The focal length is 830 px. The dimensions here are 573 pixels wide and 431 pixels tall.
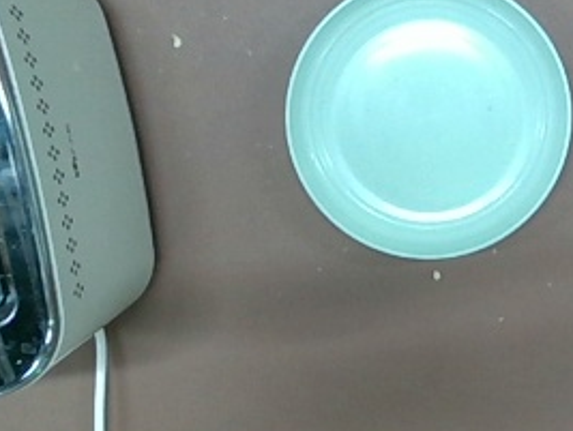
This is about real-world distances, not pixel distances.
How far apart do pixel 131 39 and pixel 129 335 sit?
22.0 cm

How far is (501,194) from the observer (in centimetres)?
57.6

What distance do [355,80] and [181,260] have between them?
18.6 centimetres

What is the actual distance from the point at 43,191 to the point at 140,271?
0.147 meters

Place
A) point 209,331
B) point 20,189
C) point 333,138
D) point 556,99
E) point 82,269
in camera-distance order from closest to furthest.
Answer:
point 20,189 → point 82,269 → point 556,99 → point 333,138 → point 209,331

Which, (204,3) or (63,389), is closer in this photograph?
(204,3)

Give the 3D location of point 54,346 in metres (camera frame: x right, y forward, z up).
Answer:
(-0.123, 0.477, -0.069)

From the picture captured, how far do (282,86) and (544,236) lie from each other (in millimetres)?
219

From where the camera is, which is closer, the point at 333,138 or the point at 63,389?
the point at 333,138

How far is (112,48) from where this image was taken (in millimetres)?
601

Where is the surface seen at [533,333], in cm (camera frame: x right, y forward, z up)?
(18.2, 60.3, -8.7)

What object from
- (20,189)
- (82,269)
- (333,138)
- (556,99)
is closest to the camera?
(20,189)

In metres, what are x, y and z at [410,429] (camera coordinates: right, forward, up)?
(0.095, 0.631, -0.161)

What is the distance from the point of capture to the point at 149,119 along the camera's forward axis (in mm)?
621

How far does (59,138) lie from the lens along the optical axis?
494 mm

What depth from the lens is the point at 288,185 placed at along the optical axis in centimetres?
61.3

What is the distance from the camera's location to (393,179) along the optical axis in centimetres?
59.2

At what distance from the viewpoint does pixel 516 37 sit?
21.65 inches

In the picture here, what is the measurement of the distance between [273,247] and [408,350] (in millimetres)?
126

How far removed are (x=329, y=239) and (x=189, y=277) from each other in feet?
0.355

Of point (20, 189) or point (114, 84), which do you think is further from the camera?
point (114, 84)

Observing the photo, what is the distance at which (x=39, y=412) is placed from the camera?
677mm

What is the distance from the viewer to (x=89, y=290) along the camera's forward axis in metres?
0.510
